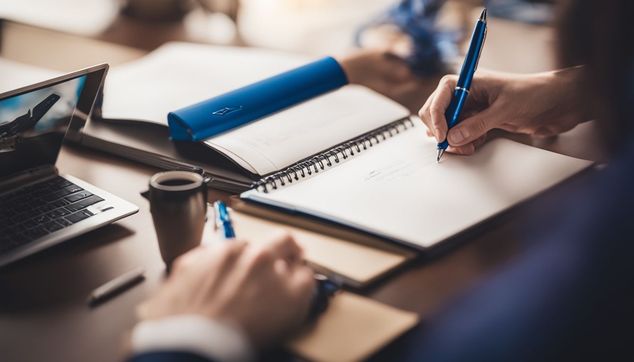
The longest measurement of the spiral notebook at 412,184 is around 11.4 inches.
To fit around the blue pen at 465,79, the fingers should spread 0.4 inches.
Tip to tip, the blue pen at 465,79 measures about 5.4 inches.
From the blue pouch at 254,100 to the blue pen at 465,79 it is 7.7 inches.
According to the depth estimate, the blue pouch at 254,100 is 32.0 inches from the camera.
